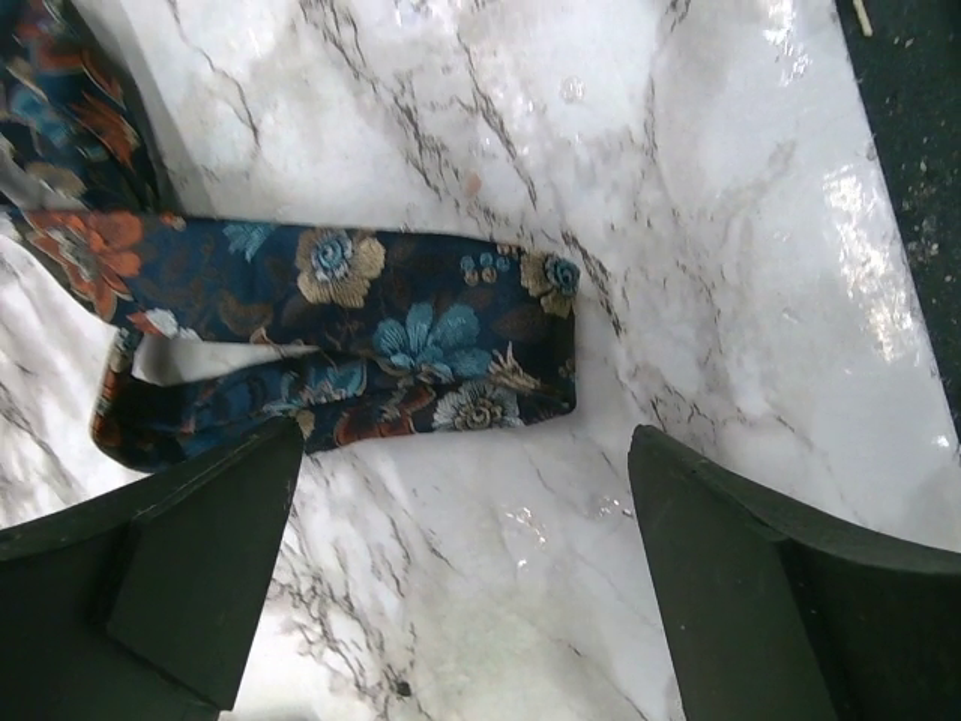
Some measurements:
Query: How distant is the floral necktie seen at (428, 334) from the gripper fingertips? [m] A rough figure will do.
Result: 0.03
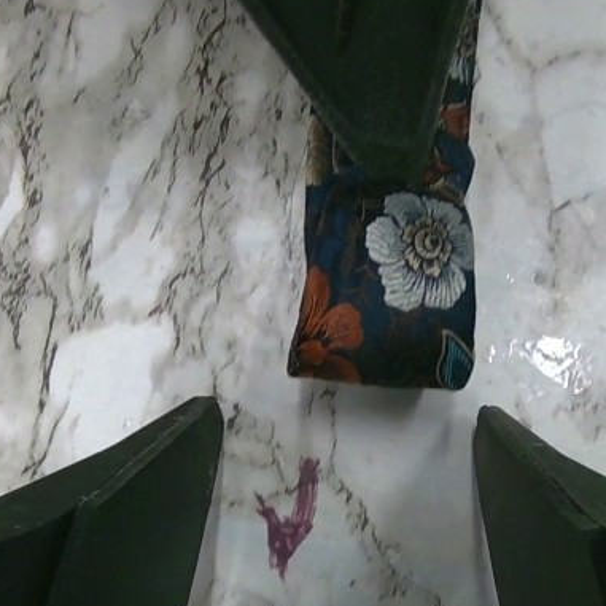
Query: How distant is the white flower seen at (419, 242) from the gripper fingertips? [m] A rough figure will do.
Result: 0.05
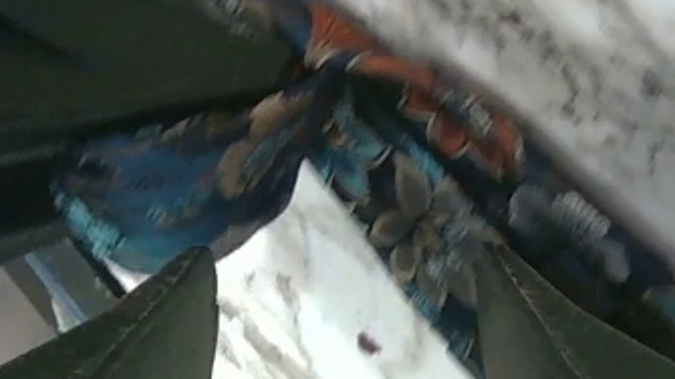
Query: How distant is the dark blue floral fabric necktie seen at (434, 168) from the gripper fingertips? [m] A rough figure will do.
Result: 0.03
